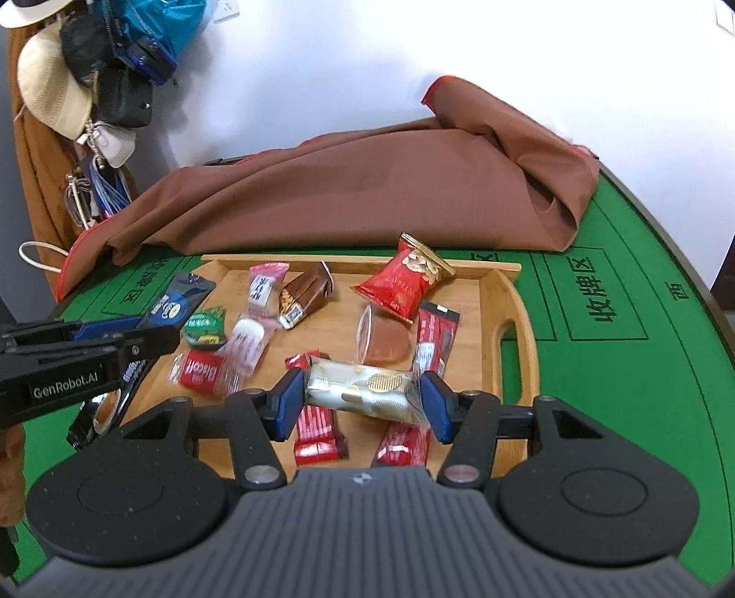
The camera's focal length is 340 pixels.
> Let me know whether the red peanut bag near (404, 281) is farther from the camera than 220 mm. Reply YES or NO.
YES.
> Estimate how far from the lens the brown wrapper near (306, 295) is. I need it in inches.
12.9
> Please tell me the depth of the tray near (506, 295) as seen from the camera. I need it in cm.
28.3
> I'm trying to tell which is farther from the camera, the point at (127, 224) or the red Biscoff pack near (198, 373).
point at (127, 224)
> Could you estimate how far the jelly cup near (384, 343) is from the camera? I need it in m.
0.256
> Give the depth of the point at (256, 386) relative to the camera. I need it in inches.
10.7
